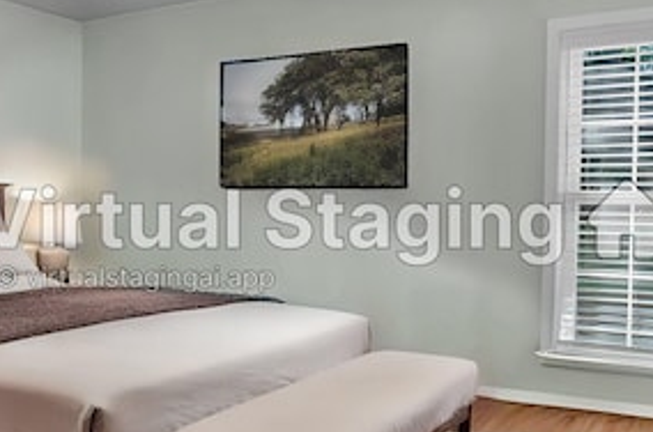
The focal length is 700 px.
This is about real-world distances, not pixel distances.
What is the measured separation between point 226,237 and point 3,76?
194 centimetres

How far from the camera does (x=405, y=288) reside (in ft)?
14.3

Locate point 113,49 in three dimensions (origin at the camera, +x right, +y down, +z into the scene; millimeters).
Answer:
(-1656, -1298, 5519)

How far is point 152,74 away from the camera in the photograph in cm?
534

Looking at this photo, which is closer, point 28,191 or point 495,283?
point 495,283

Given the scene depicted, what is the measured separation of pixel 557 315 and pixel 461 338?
23.5 inches

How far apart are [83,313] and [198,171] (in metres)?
2.25

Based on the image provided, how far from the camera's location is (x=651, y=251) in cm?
366

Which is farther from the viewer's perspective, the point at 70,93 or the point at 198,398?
the point at 70,93

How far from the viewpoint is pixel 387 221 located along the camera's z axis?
14.5 ft

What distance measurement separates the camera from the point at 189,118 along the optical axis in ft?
17.0

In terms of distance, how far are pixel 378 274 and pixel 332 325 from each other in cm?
135

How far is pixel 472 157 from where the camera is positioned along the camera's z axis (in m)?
4.14

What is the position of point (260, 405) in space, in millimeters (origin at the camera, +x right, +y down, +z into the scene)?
(-207, 607, 2216)

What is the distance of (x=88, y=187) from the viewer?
5706 mm

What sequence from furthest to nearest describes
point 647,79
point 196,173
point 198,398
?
point 196,173 > point 647,79 > point 198,398

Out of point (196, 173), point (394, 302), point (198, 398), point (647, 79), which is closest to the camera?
point (198, 398)

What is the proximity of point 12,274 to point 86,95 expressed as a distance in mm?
1878

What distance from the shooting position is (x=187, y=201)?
5.24m

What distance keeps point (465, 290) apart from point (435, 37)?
1544mm

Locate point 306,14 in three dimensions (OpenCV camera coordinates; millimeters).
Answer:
(-125, -1336, 4673)

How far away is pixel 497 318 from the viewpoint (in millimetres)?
4059

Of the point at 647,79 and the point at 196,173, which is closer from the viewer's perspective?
the point at 647,79
